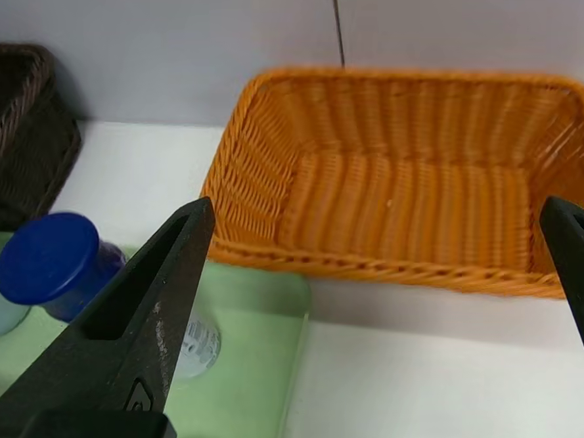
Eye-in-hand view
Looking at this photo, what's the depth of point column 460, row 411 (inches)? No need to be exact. 12 in.
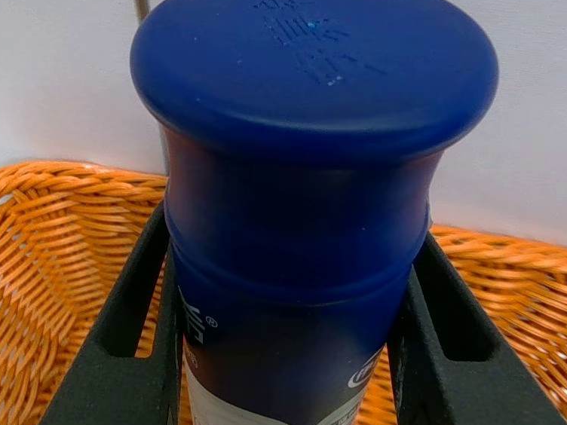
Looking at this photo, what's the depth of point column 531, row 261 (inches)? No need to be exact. 8 in.
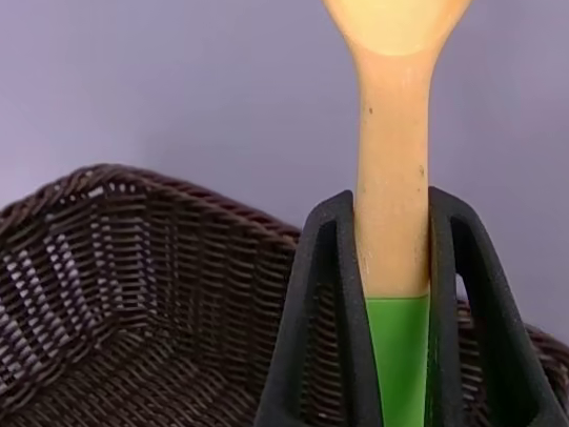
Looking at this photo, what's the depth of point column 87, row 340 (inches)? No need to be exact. 18 in.
